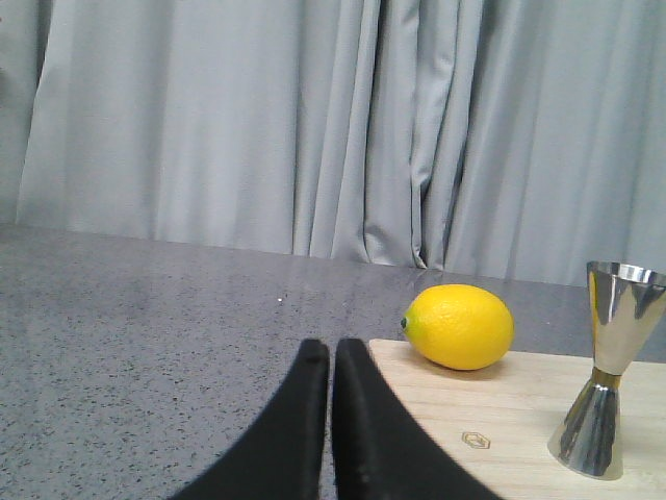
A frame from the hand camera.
The depth of the point at [351, 195] is 73.5 centimetres.
Between the lemon seen at [458, 326] and the jigger seen at [611, 370], the one more in the foreground is the jigger.
The front-to-back separation from the point at [589, 353] back to the point at [70, 223] is 17.9 centimetres.
The camera is separated from the point at [157, 299] by 51.2 centimetres.
As the crow flies, the lemon seen at [458, 326] to the jigger seen at [611, 370] is 10.5 centimetres.
The scene depth at the point at [150, 102] is 70.1 centimetres.
Measured in 3D, the distance from the point at [120, 180] to the point at [188, 128] is 11.7 centimetres.
